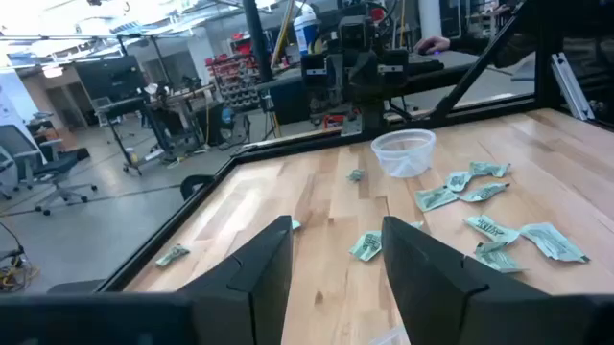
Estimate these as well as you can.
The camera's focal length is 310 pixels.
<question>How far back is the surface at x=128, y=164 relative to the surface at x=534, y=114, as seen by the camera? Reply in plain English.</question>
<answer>The distance from the camera to the surface at x=128, y=164 exceeds that to the surface at x=534, y=114 by 3.02 metres.</answer>
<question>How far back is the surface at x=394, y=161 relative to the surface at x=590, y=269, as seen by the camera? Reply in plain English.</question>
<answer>The distance from the camera to the surface at x=394, y=161 exceeds that to the surface at x=590, y=269 by 0.17 metres.</answer>
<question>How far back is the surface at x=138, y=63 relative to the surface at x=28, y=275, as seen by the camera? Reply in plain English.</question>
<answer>The distance from the camera to the surface at x=138, y=63 exceeds that to the surface at x=28, y=275 by 1.17 metres.</answer>
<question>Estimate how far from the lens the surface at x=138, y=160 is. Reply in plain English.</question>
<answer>The camera is separated from the surface at x=138, y=160 by 3.46 metres.</answer>
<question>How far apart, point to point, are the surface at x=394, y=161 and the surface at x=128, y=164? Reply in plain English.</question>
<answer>In the real scene, the surface at x=394, y=161 and the surface at x=128, y=164 are separated by 3.75 metres, point to point.</answer>
